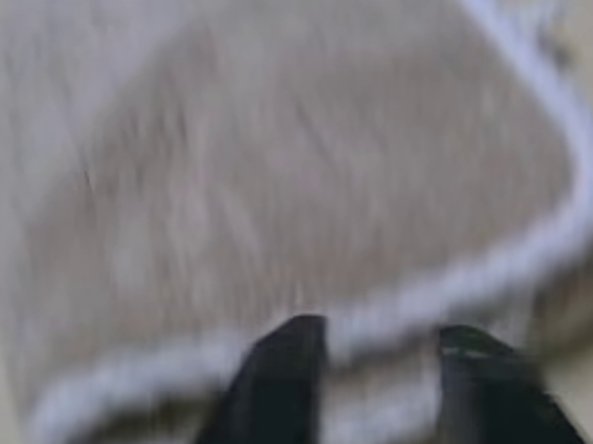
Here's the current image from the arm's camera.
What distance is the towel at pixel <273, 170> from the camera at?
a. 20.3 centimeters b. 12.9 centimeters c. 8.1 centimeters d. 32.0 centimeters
a
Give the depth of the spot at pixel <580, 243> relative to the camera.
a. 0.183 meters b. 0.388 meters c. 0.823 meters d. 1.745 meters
a
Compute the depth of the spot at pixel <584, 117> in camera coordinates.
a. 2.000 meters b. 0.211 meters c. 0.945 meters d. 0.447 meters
b
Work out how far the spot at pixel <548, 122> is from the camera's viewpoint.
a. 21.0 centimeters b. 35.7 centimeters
a
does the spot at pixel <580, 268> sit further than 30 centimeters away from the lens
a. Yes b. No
b
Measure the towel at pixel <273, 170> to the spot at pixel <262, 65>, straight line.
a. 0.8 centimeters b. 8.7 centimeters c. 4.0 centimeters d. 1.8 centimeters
c
